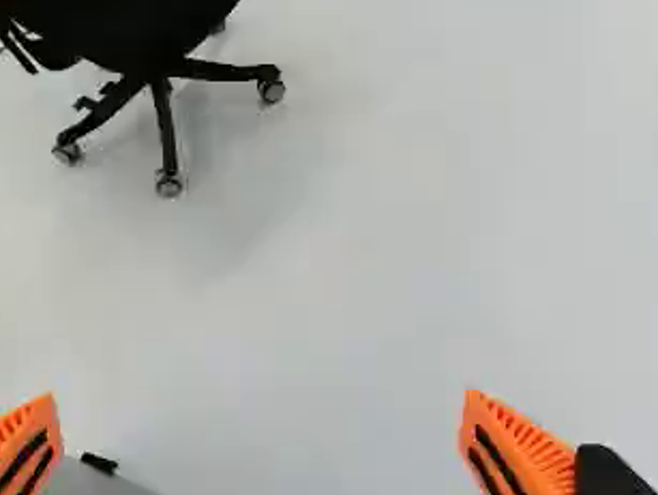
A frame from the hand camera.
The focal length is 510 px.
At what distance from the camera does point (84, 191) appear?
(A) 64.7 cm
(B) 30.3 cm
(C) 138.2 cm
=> C
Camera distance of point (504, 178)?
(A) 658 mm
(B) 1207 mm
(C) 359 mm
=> B
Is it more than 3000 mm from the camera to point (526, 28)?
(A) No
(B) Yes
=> A
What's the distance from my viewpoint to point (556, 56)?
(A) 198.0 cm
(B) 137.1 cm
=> B
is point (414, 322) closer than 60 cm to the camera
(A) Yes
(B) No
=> B
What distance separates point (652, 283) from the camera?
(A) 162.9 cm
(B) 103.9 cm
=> B
